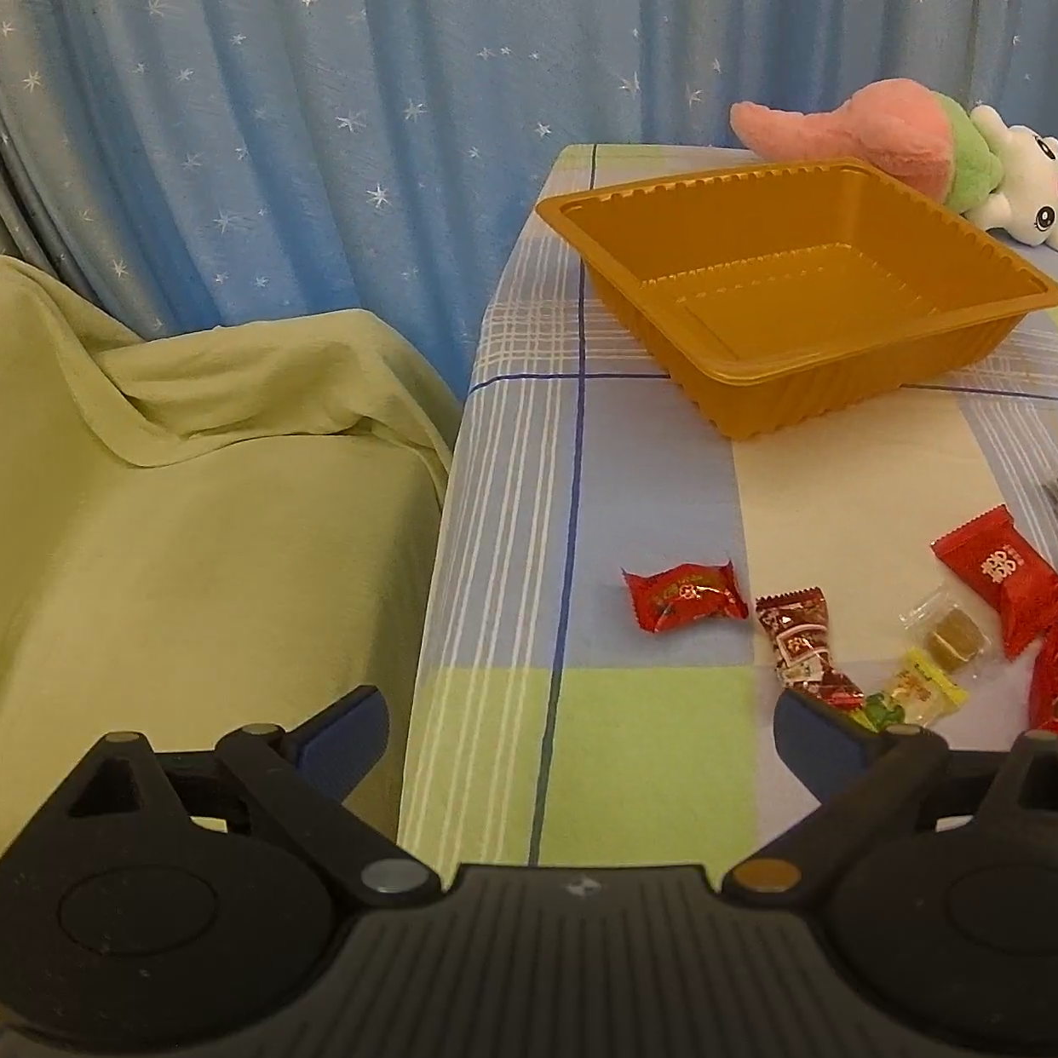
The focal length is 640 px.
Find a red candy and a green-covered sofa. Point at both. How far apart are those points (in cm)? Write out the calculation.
Red candy: at (683, 596), depth ≈ 24.0 cm
Green-covered sofa: at (155, 528), depth ≈ 77.3 cm
Difference across the image ≈ 66.0 cm
Depth difference = 77.3 - 24.0 = 53.3 cm
Straight-line distance = √(difference across the image² + depth difference²) = √(66.0² + 53.3²) = 84.8 cm
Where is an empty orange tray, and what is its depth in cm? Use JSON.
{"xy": [802, 281], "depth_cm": 40.1}
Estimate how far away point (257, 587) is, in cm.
70.3
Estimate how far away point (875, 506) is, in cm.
28.4
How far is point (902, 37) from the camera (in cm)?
46.5
